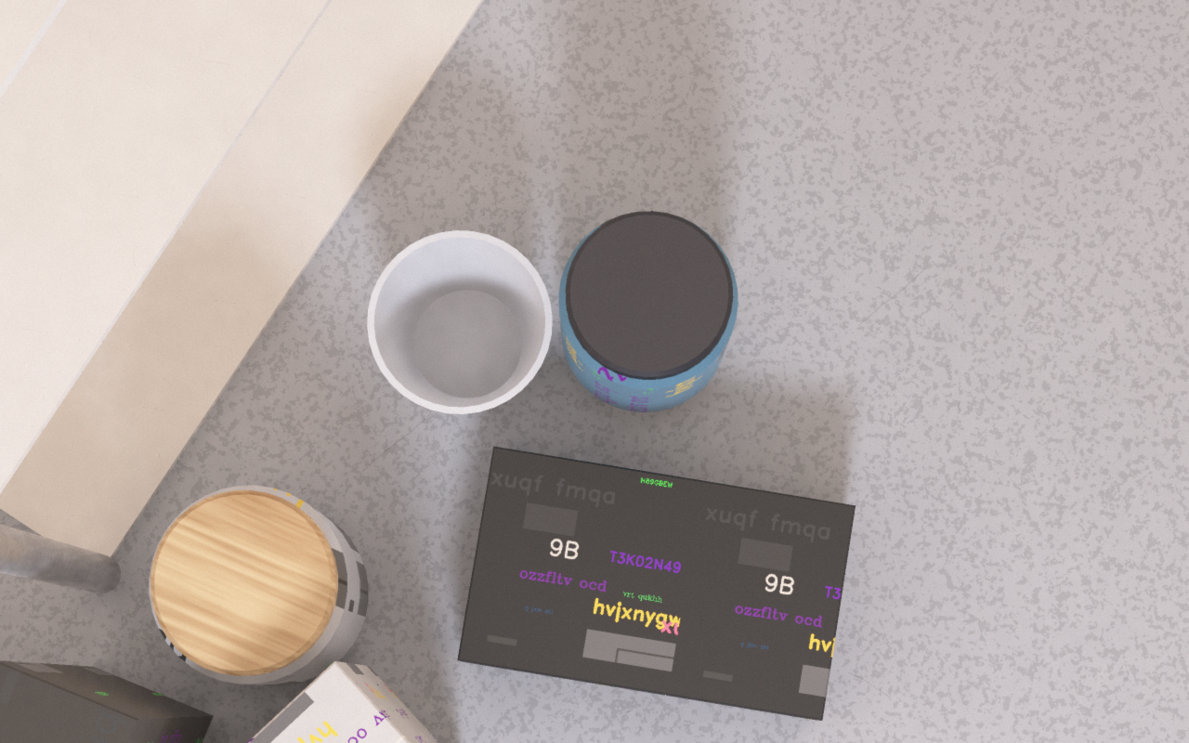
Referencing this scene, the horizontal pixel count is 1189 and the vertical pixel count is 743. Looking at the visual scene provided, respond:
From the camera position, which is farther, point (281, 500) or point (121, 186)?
point (281, 500)

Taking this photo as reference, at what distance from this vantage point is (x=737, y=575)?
49.48 inches

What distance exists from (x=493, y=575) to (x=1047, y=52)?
36.1 centimetres

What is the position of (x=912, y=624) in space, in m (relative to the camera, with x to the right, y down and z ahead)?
(0.146, 0.116, 1.310)

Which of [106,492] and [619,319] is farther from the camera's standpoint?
[106,492]

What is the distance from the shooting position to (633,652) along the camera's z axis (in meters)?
1.25

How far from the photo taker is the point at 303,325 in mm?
1326

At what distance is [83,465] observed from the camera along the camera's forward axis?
1313 millimetres

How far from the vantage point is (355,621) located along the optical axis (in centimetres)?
126.3

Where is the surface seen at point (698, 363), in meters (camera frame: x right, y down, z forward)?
(0.044, -0.003, 1.208)

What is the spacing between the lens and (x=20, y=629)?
1310 mm

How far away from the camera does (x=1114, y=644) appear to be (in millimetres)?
1309

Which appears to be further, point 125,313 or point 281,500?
point 125,313

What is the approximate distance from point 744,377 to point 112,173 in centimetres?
38.0

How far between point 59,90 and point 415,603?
35.6 cm

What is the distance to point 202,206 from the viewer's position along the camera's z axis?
1.33 m

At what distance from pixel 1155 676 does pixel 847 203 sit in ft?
0.85

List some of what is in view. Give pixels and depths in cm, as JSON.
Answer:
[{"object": "box", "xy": [657, 583], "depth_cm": 125.6}, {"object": "jar", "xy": [646, 310], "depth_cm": 119.9}]
